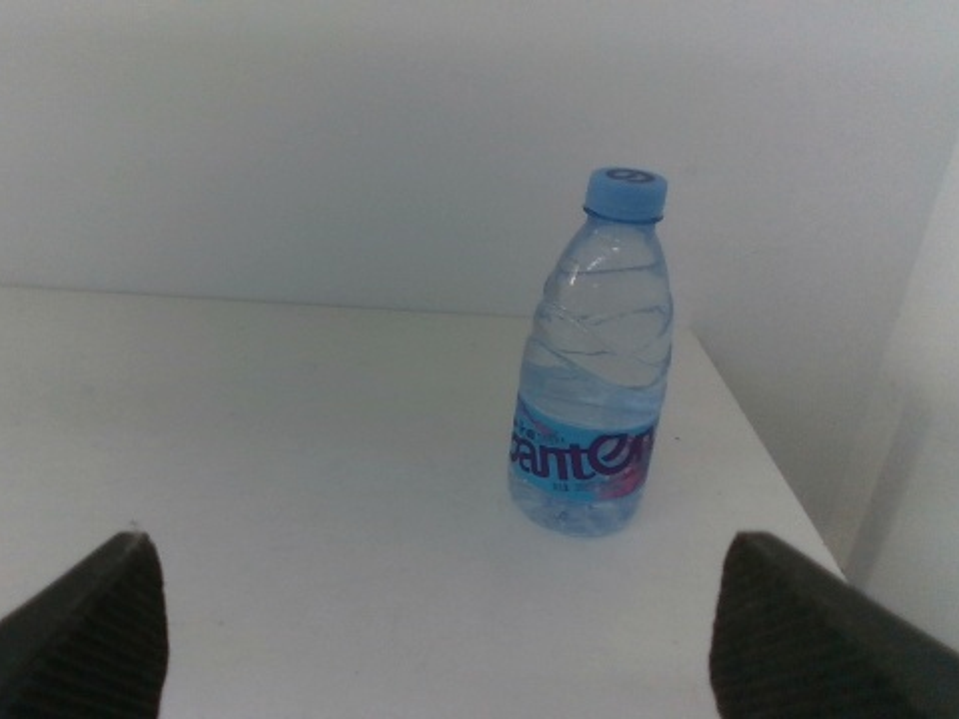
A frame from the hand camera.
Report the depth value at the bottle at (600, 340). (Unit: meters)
Depth: 0.368 meters.

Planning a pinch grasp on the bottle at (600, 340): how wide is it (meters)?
0.058 meters wide.

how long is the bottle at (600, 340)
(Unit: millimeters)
Around 162 millimeters, longest side.

